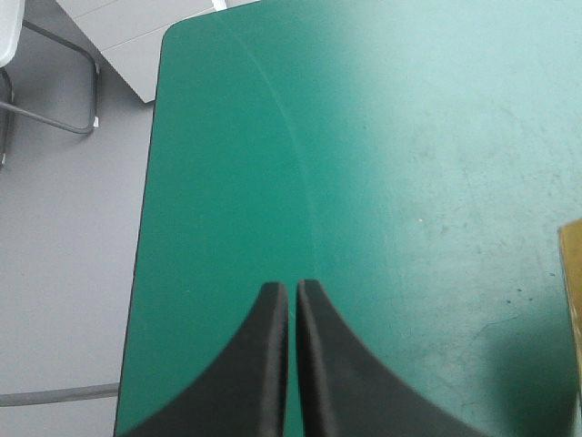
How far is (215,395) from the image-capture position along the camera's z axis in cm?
6.9

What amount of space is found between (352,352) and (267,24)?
1.776 ft

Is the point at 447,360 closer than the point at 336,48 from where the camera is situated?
Yes

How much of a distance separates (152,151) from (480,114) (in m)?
0.35

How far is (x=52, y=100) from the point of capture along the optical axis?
1.77m

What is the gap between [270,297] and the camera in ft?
0.34

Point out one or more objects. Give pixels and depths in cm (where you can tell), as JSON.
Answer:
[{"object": "grey floor", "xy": [65, 272], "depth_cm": 145.8}, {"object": "box", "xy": [574, 309]}]

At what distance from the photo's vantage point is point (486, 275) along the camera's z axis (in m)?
0.38

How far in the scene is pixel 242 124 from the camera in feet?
1.66

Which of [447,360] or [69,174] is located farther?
[69,174]

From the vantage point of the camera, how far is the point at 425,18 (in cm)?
50.6

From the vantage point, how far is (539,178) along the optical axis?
0.40 metres

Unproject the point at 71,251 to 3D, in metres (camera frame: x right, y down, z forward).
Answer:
(-0.709, 0.183, 1.487)

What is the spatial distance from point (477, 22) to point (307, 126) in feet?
0.70

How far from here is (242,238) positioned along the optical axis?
1.466 feet

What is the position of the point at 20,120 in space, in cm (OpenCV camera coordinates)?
(-106.3, -30.0, 181.0)

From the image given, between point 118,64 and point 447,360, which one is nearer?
point 447,360

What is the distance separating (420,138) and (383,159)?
42 millimetres
